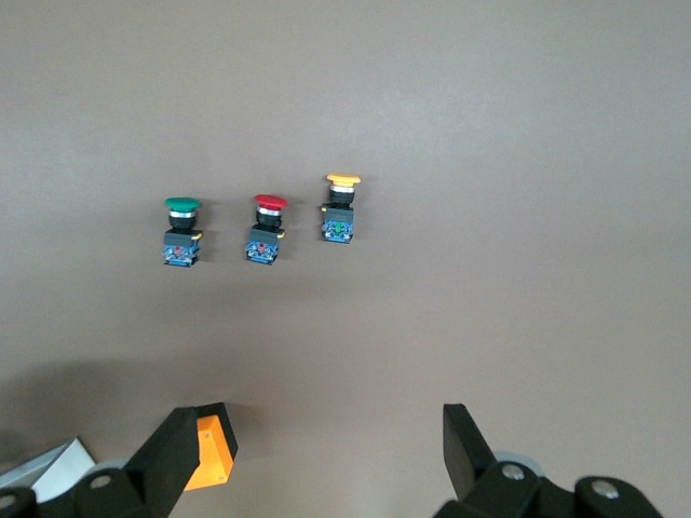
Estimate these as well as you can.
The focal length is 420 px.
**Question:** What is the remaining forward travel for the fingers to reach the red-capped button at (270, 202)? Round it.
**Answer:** ~33 centimetres

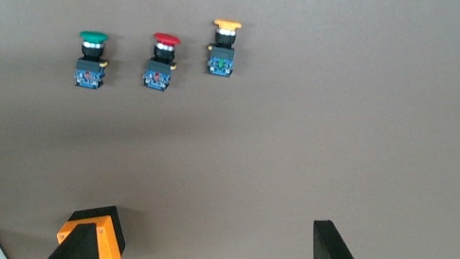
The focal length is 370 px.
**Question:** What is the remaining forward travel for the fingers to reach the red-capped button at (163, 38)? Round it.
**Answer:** ~36 centimetres

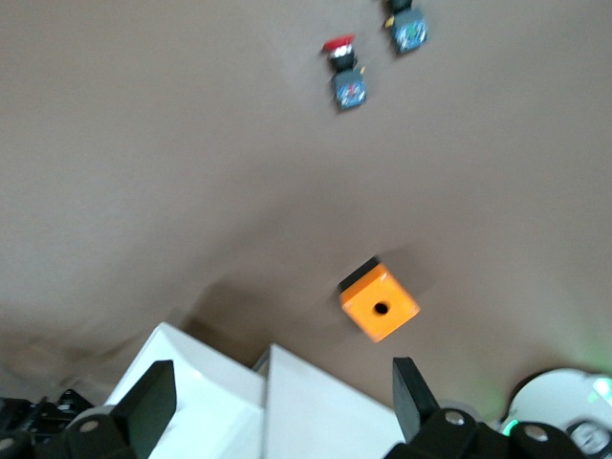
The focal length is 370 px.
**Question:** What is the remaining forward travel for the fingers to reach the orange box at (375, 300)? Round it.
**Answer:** ~32 centimetres

